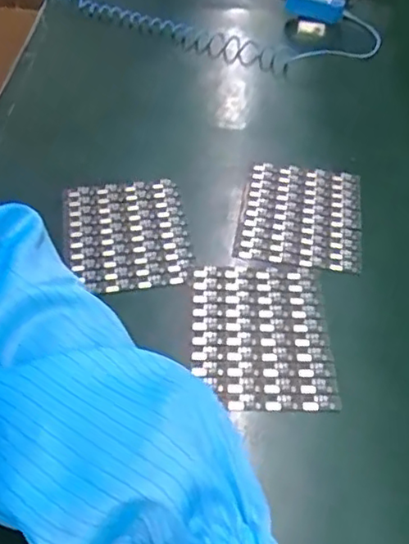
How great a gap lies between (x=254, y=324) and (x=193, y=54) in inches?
12.50

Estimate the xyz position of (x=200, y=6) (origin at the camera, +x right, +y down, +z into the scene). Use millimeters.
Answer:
(-5, -287, 644)

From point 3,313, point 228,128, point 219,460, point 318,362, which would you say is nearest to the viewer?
point 219,460

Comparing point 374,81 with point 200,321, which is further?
point 374,81

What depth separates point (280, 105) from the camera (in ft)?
1.754

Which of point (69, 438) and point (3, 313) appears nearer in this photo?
point (69, 438)

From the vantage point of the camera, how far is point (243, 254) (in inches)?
15.78

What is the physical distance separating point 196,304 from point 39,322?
0.121m

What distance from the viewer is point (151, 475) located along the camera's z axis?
8.12 inches

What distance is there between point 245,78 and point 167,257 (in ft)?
0.805

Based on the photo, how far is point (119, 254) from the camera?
1.305ft

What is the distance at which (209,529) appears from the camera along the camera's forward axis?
0.209m

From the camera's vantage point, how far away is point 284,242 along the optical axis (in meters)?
0.406

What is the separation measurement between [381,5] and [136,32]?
30.8cm

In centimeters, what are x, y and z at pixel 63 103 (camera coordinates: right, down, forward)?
(-13.1, -15.7, 56.7)

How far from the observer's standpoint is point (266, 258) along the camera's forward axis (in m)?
0.399

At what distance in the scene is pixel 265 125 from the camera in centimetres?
53.5

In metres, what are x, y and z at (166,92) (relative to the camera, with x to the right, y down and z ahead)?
(-0.035, -0.165, 0.555)

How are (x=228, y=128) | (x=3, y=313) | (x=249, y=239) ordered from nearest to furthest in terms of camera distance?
(x=3, y=313) < (x=249, y=239) < (x=228, y=128)

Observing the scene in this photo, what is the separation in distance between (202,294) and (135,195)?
9.9cm

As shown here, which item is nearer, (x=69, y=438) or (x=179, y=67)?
(x=69, y=438)

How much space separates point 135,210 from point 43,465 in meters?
0.231

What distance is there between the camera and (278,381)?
0.340 metres
